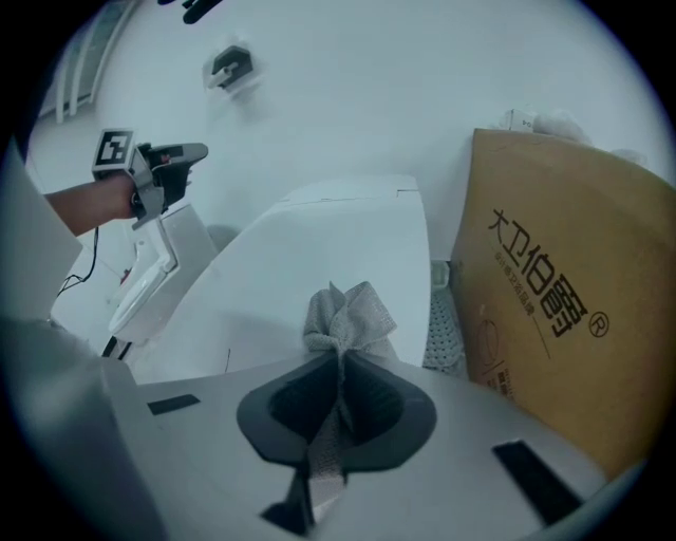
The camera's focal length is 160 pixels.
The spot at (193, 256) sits 25 inches from the camera.
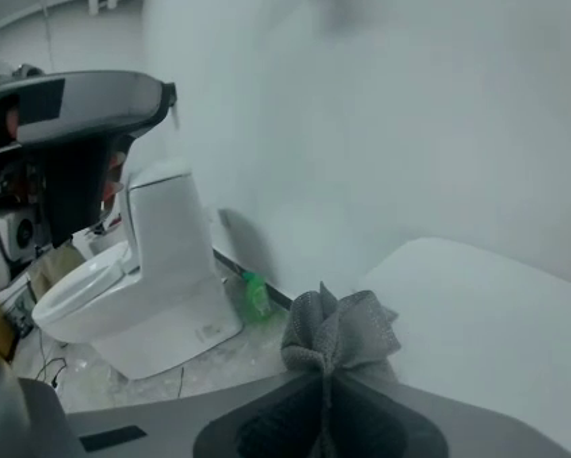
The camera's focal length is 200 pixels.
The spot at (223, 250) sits 49 inches from the camera.
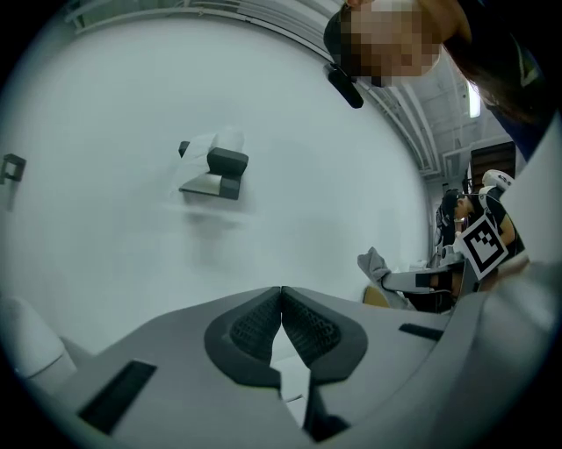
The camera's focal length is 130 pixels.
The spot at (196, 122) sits 14 inches from the camera.
